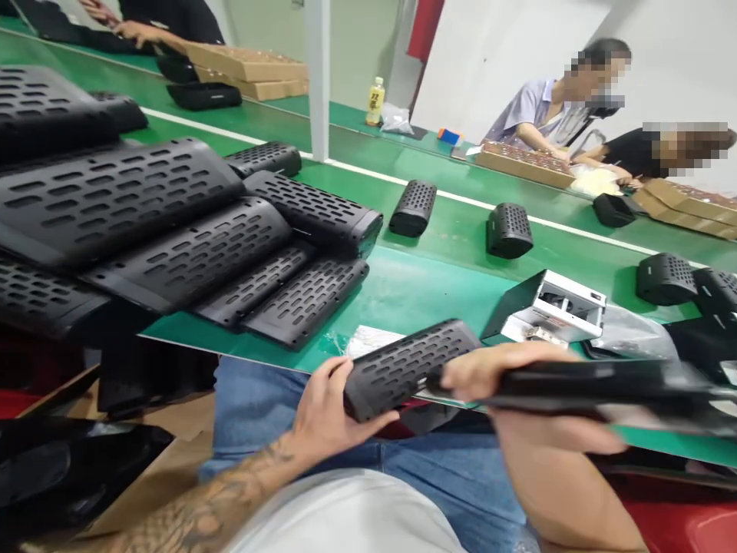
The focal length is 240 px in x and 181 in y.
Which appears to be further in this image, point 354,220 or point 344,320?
point 344,320

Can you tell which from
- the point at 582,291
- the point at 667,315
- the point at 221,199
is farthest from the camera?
the point at 667,315

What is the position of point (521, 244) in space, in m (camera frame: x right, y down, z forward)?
(0.414, -0.115, 0.607)

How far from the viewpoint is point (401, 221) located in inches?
24.12

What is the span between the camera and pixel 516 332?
40.4 centimetres

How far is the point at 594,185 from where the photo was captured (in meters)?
1.050

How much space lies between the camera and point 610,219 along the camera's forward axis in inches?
34.61

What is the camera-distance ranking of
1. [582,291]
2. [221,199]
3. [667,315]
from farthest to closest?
1. [667,315]
2. [582,291]
3. [221,199]

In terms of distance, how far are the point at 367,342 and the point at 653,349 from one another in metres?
0.623

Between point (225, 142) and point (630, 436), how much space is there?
44.98 inches

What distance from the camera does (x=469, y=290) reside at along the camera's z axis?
1.864 feet

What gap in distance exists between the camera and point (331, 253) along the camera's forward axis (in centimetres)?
46.0

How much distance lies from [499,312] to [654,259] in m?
0.707

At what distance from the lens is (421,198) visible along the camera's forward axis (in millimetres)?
641

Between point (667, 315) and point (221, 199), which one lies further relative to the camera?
point (667, 315)

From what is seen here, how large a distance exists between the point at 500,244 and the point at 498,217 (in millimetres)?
135

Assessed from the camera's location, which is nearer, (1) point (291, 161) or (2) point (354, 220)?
(2) point (354, 220)

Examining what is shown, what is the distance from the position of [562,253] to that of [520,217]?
0.235m

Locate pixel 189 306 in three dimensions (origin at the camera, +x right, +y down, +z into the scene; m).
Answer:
(-0.231, 0.053, 0.354)

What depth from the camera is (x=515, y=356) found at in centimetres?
14.8

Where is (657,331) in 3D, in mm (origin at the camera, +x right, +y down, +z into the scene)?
(634, 162, 445)

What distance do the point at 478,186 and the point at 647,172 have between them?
794 millimetres

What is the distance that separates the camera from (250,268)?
39.3cm
